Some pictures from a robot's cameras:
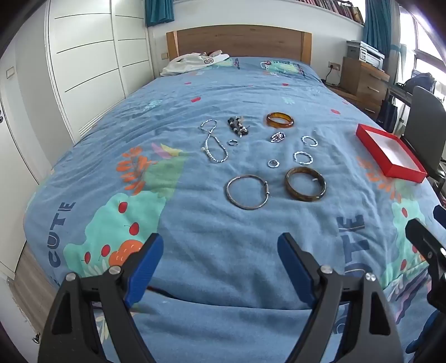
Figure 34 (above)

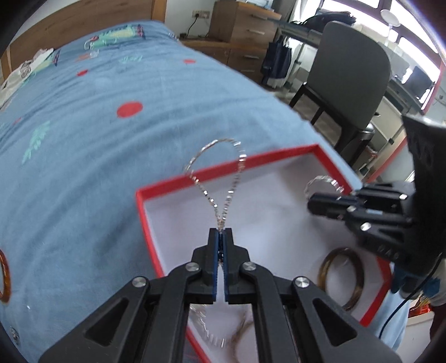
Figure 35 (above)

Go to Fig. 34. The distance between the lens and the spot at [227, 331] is 14 centimeters.
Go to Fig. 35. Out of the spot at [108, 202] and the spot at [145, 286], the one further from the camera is the spot at [108, 202].
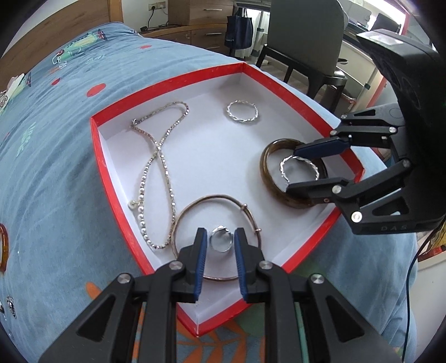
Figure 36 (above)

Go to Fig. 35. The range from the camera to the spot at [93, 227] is 12 centimeters.
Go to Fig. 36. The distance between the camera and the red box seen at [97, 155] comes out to 11 centimeters.
